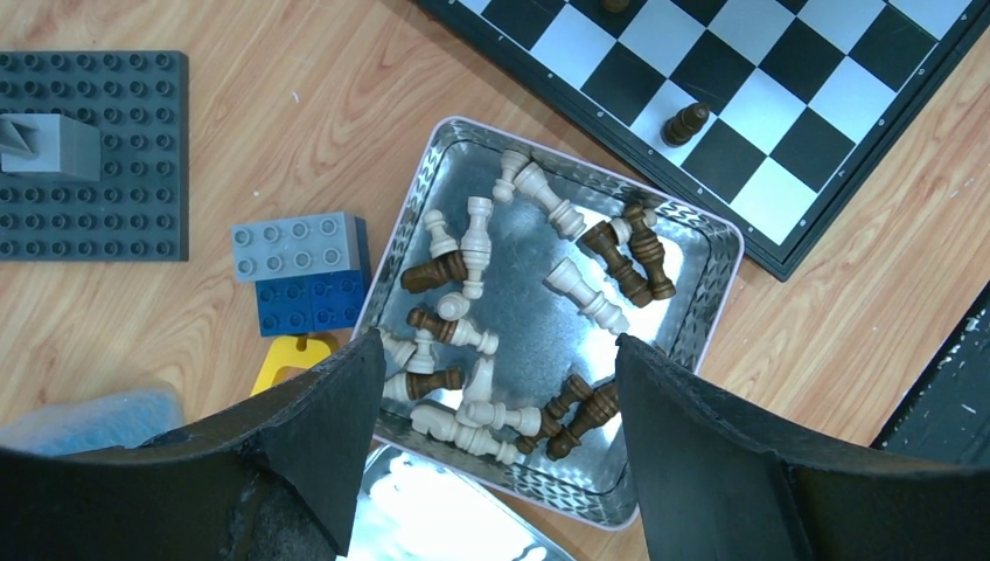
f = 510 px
how far forward along the gripper's pointing direction is the metal tin at column 551, row 345 relative to the finger tips
Reply in plain English. The remaining forward travel before the fingers are even with the metal tin at column 551, row 345 is 8.3cm.
The gripper needs to line up with the dark turned-wood pawn at column 634, row 286; what side-to-side move does that take? Reply in plain English. The left-right offset of the dark turned-wood pawn at column 634, row 286 with respect to the end effector is 7.5cm right.
What lateral correction lines the TCP up with the glossy checked board at column 816, row 73? Reply in plain English. Relative to the jaws, the side-to-side position of the glossy checked board at column 816, row 73 is 17.6cm right.
What is the projected distance from the fingertips to the dark grey studded baseplate at column 114, row 219 along the approach direction? Reply in plain English. Moving straight along its axis, the tool tip reaches the level of the dark grey studded baseplate at column 114, row 219 after 14.2cm.
How much lateral travel brings the tool tip in line with the metal tin at column 551, row 345? Reply in plain English. Measured sideways from the fingers, the position of the metal tin at column 551, row 345 is 2.9cm right.
Need depth of the glossy checked board at column 816, row 73 from the camera. Reply in plain English. From where the picture was taken, the glossy checked board at column 816, row 73 is about 28.0cm away.
Work out how far left or right the dark grey studded baseplate at column 114, row 219 is from the claw. Reply in plain English. The arm's lateral step to align the jaws with the dark grey studded baseplate at column 114, row 219 is 23.6cm left.
